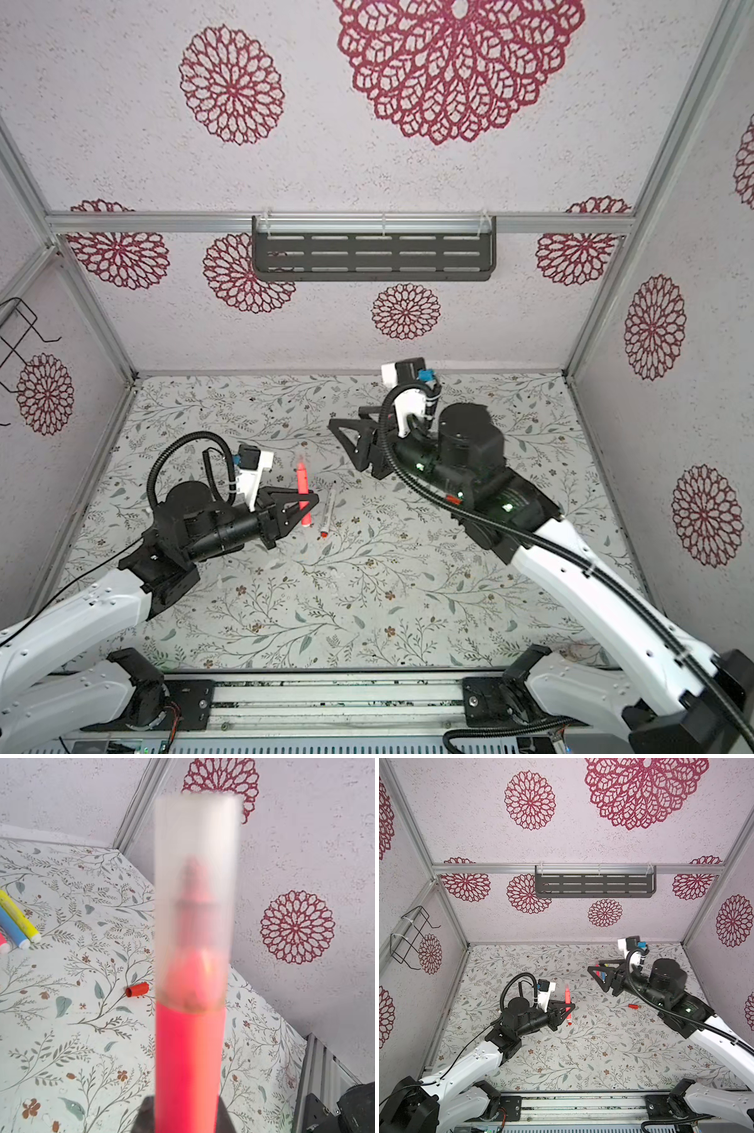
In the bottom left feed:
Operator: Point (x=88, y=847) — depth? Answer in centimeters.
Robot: 71.6 centimeters, roughly.
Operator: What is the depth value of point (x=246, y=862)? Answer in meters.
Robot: Around 0.702 meters.
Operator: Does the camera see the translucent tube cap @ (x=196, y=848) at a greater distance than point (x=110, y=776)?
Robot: Nope.
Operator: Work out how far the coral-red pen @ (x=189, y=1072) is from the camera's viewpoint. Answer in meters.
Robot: 0.059 meters, roughly.
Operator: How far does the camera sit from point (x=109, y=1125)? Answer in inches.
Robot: 11.6 inches, roughly.
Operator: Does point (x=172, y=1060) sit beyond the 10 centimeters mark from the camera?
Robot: Nope.
